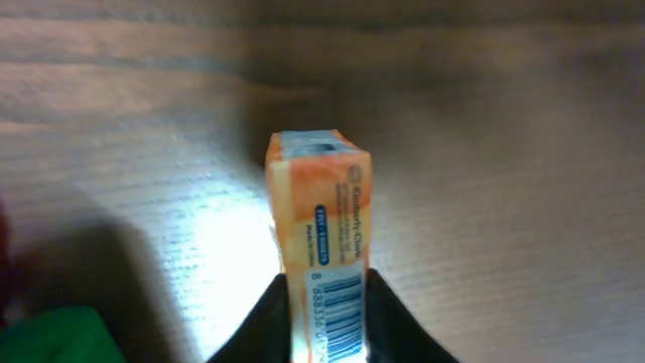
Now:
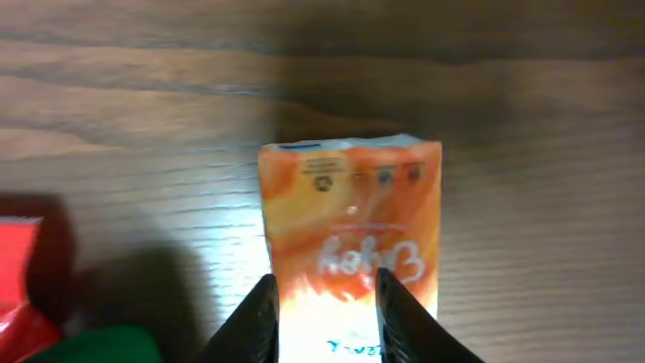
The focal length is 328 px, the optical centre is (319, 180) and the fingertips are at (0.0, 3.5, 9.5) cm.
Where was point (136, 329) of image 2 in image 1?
[82, 309]
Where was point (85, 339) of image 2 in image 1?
[25, 325]
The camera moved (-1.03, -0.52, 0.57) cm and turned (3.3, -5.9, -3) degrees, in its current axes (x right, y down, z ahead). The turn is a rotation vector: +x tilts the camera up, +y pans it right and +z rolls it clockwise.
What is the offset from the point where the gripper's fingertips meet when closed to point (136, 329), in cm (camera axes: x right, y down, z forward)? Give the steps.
In image 1: (82, 309)
Lens distortion: small
With the camera's turn undone = (82, 309) rotated by (-3.3, 5.9, 3) degrees = (119, 311)
Disparity in y = 311 - 329 = -18 px
Pixels from centre = 311 - 180 = 131 px
Depth = (focal length * move down - pixels from centre * move ahead) / disparity = (328 * (-0.52) - 131 * 0.57) / (-18) = (-170.56 - 74.67) / (-18) = -245.23 / (-18) = 13.6 cm
Right of the camera = (x - centre x) * depth / focal length = (136 - 319) * 13.6 / 328 = -7.6 cm
Down from the camera = (y - centre y) * depth / focal length = (329 - 180) * 13.6 / 328 = 6.2 cm
Offset = (right, down, depth) - fingertips = (-7.6, 6.2, 13.6) - (0.0, 3.5, 9.5) = (-7.6, 2.7, 4.1) cm
Between the fingers? no
